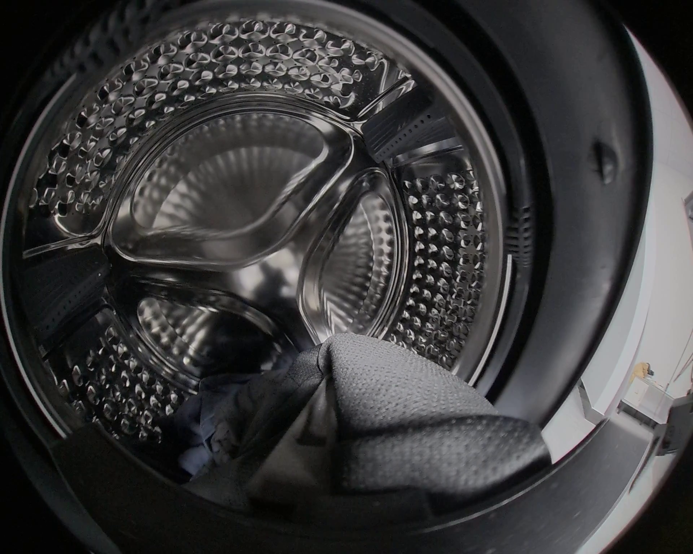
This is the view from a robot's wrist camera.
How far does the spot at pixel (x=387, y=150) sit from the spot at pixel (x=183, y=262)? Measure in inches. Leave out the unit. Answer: 11.9
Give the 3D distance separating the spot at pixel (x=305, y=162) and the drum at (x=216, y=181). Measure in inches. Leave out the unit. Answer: 4.7
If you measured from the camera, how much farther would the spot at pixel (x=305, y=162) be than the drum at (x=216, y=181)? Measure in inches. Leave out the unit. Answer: 1.7
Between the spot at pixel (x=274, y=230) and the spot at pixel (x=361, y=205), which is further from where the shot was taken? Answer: spot at pixel (x=361, y=205)
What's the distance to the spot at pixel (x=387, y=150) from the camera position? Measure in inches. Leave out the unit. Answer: 8.7
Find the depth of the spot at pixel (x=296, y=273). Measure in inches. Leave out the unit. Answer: 9.6
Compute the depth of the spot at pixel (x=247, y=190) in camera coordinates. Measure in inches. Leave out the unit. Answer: 8.0
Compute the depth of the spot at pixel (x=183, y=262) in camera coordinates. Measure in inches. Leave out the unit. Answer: 7.5
